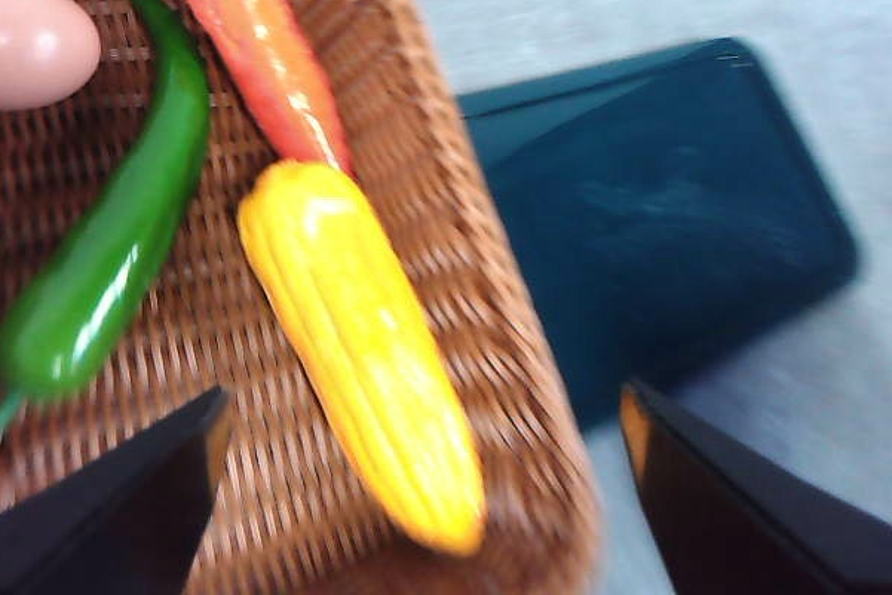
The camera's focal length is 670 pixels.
Dragging a cursor across the photo from the right edge to the left edge, which would it pass first, the corn at (319, 252) or the egg at (20, 42)? -> The corn
Suppose the corn at (319, 252) gets packed so it sits right over the egg at (20, 42). In the photo, does the corn at (319, 252) move right or left? -> Left
If you crop this photo a little at a time from the bottom edge, which of the green pepper at (58, 331) or the egg at (20, 42) gets cut off first? -> The green pepper
